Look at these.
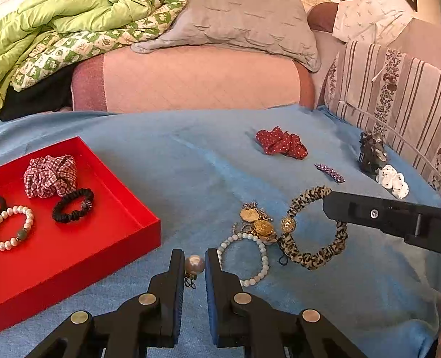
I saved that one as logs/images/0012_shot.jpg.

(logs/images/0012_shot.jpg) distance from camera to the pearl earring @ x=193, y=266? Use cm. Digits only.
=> 10.8
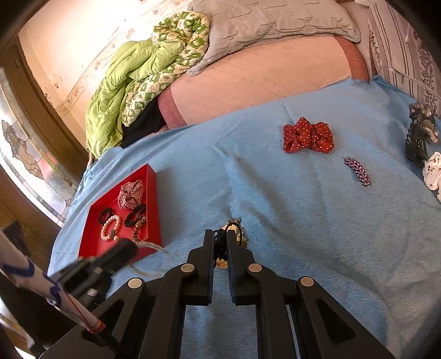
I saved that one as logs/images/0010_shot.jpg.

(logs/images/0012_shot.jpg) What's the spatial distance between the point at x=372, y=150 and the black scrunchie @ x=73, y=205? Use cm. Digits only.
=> 60.5
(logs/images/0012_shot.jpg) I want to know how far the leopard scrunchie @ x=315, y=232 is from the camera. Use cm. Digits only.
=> 24.8
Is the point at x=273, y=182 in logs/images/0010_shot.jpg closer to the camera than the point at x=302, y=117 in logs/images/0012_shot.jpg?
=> yes
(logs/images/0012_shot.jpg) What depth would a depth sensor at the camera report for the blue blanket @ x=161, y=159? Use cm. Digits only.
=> 33.4
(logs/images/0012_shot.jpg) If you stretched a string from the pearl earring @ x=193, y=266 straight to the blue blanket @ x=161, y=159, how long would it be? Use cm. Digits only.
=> 25.1
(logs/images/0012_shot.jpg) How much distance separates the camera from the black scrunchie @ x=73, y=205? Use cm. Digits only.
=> 22.0
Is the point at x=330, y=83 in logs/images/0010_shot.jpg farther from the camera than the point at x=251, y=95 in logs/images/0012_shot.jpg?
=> no
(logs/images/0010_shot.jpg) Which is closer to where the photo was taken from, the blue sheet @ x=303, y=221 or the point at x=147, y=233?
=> blue sheet @ x=303, y=221
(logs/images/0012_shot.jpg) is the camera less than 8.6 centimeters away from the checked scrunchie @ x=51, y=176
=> no
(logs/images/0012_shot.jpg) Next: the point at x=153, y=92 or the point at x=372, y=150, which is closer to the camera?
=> point at x=372, y=150
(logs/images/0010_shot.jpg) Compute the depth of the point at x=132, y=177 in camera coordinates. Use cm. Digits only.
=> 40.4
